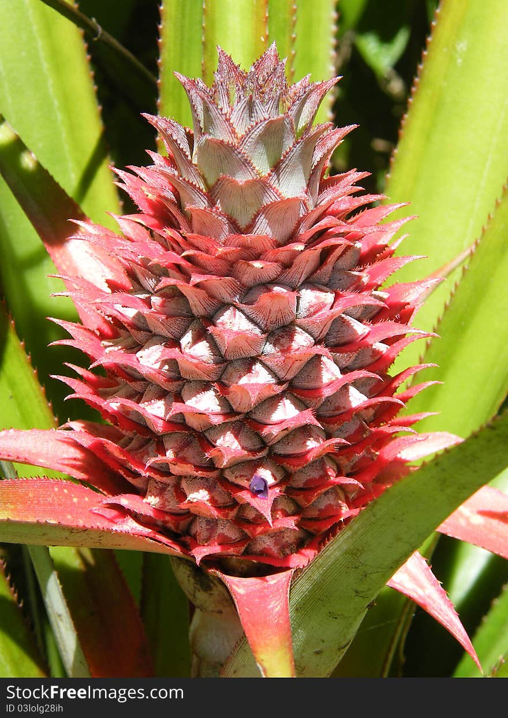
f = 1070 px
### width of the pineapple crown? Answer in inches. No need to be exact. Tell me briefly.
Just about 2 inches.

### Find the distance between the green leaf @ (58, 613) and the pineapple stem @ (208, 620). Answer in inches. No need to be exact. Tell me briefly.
roughly 2 inches

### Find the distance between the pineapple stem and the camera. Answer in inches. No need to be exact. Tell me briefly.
13 inches or so.

